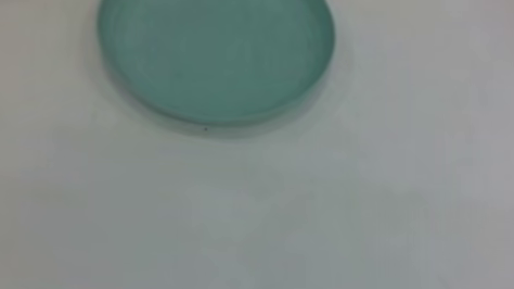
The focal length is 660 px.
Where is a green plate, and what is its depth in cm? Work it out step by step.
Location: (216, 33)
Endpoints: (98, 13), (331, 56)
Span in pixels = √((331 - 98)² + (56 - 13)²) = 237 px
Real span ≈ 20.6 cm
Distance = focal length × real span / span in pixels = 660 × 20.6 / 237 = 57.4 cm
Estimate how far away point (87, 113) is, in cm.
53.2
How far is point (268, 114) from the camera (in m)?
0.538
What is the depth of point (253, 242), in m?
0.483
